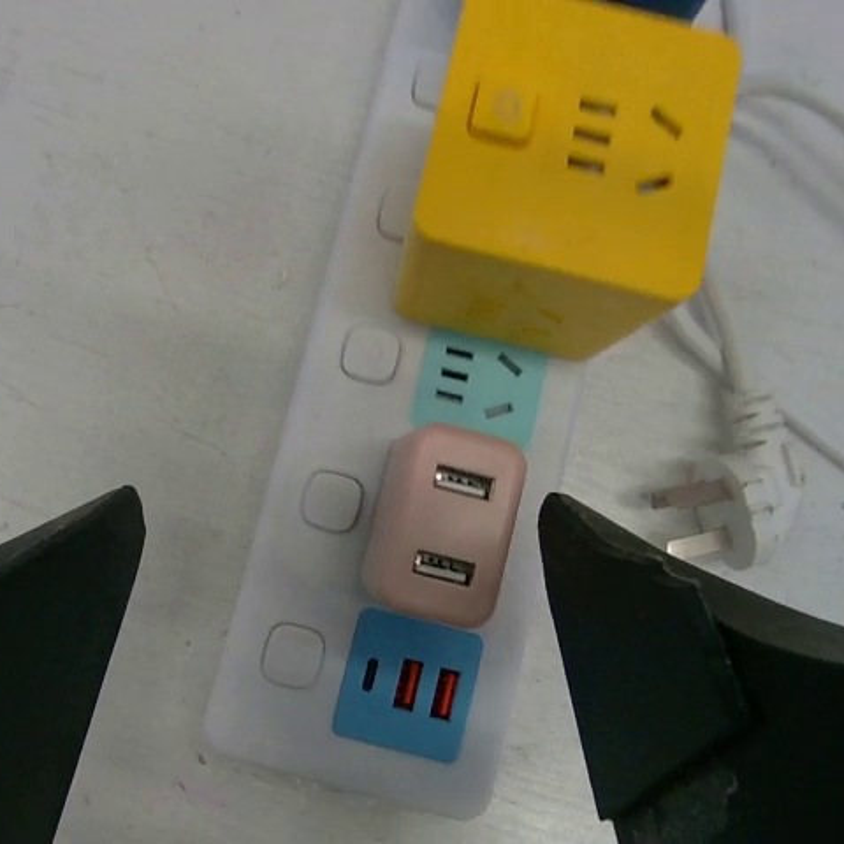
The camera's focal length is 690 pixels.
The straight-line distance between the gripper tips and the yellow cube seen at column 565, row 210 is eight centimetres.
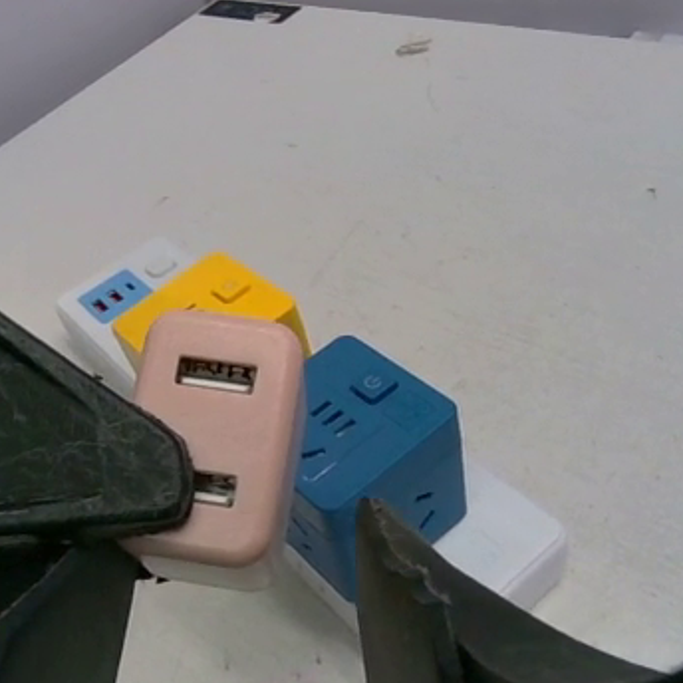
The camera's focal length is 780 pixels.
The straight-line distance between the gripper tips and the yellow cube seen at column 217, row 284 is nineteen centimetres.
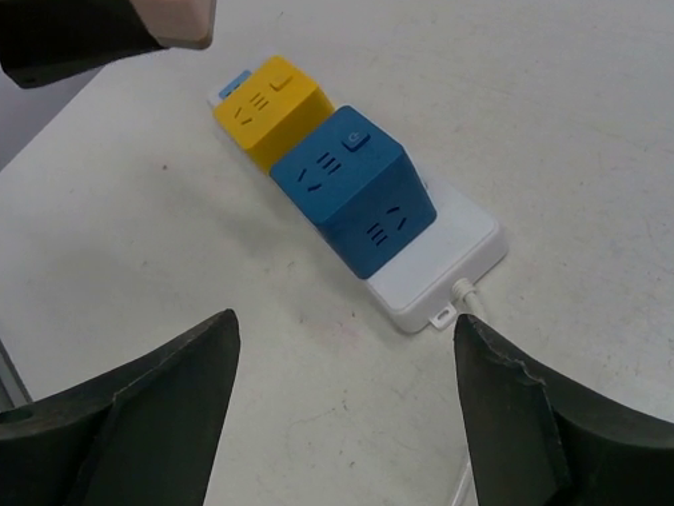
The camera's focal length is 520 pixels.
The straight-line distance between the gripper tips and the blue cube seen at column 350, row 176 is thirteen centimetres.
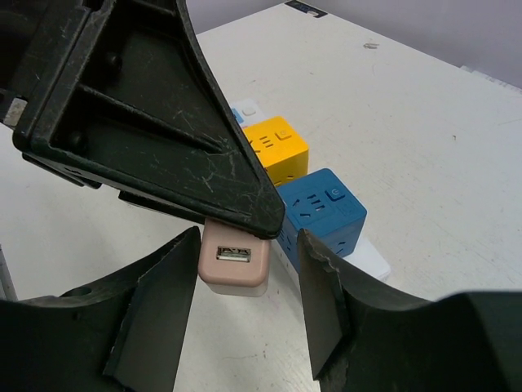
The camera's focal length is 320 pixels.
The straight-line distance between the gripper tips and the yellow cube seen at column 281, row 150 is sixteen centimetres.
